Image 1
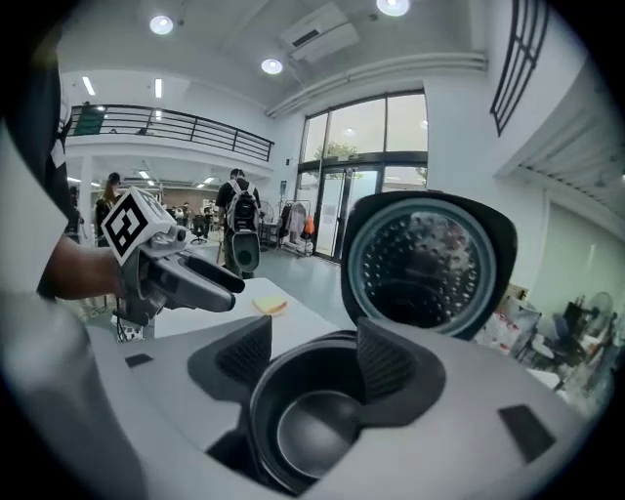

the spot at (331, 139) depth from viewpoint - 355 cm
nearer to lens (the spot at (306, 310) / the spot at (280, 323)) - the spot at (280, 323)
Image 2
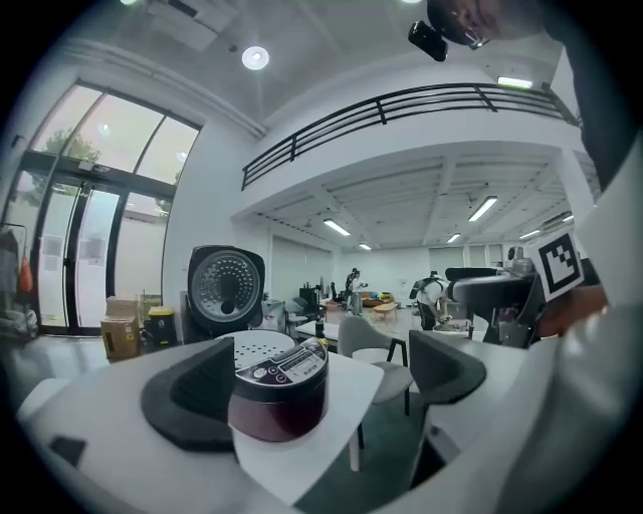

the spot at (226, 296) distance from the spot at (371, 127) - 227 cm
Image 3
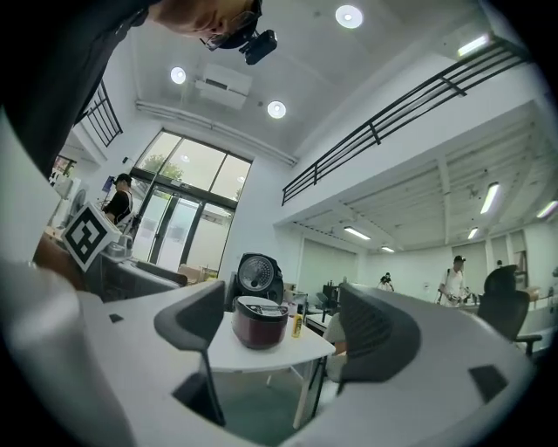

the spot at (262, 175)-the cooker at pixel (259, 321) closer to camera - the cooker at pixel (259, 321)
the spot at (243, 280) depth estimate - 78 cm
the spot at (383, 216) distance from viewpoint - 263 cm
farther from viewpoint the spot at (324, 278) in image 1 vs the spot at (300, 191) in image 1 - the spot at (300, 191) in image 1
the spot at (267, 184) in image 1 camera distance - 496 cm
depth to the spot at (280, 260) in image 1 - 361 cm
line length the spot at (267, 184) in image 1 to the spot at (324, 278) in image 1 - 404 cm
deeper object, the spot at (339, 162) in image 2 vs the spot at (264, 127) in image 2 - the spot at (264, 127) in image 2
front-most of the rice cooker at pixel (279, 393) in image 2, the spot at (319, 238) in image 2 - the rice cooker at pixel (279, 393) in image 2
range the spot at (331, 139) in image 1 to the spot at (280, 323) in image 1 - 451 cm
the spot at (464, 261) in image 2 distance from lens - 447 cm
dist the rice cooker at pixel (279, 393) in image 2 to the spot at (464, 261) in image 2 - 679 cm
